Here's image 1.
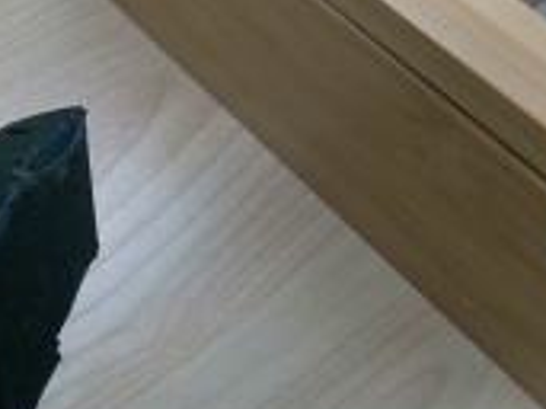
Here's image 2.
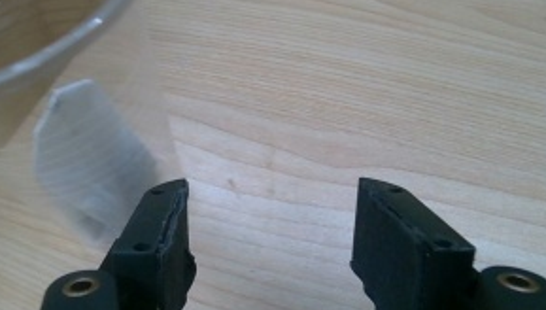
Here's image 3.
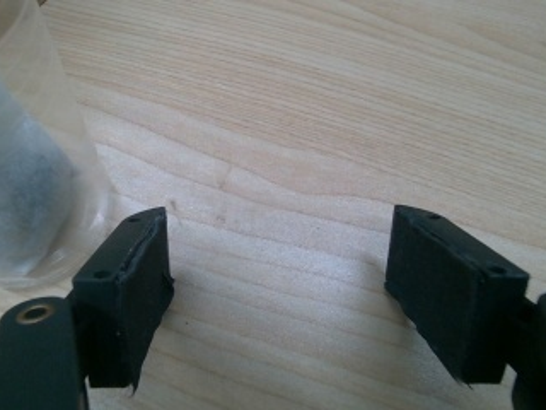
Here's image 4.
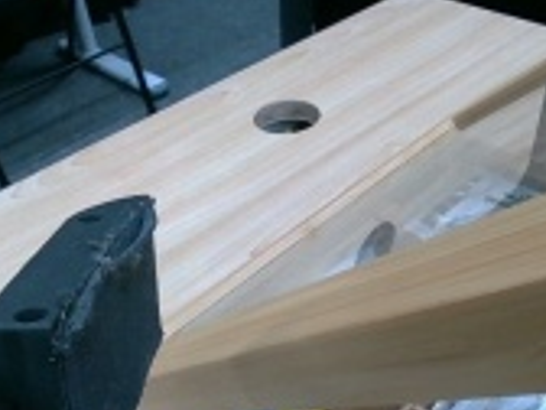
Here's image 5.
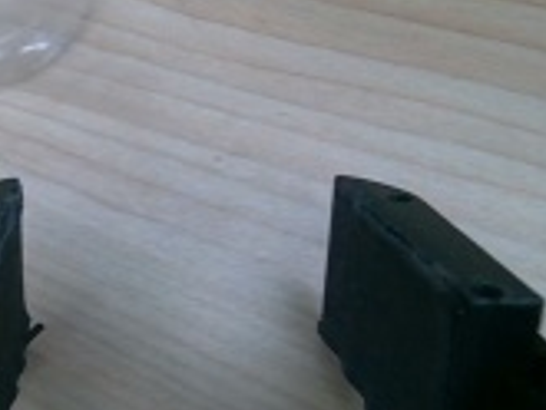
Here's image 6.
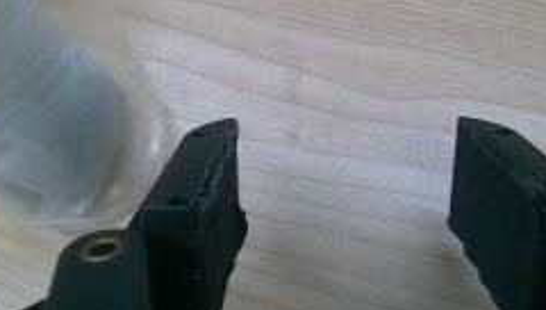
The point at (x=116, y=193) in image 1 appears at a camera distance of 21.2cm.
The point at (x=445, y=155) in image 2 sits 16.8cm from the camera.
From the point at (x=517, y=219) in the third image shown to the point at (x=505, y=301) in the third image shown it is 6.9cm.
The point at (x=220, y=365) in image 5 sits 11.0cm from the camera.
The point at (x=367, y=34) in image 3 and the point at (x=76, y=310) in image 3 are 16.0cm apart.
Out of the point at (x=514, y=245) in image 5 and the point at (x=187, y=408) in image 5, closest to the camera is the point at (x=187, y=408) in image 5.
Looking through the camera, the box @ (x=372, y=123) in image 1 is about 17.1cm away.
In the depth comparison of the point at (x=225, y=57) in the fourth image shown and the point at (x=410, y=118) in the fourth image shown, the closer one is the point at (x=410, y=118) in the fourth image shown.
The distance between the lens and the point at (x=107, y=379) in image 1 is 18.6cm.
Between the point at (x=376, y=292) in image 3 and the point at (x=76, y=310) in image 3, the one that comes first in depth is the point at (x=76, y=310) in image 3.
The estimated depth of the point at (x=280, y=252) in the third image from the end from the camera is 28.3cm.
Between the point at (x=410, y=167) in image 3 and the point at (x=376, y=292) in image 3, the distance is 4.8cm.
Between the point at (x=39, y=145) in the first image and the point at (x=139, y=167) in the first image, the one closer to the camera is the point at (x=39, y=145) in the first image.
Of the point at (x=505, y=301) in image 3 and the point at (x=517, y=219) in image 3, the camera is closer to the point at (x=505, y=301) in image 3.
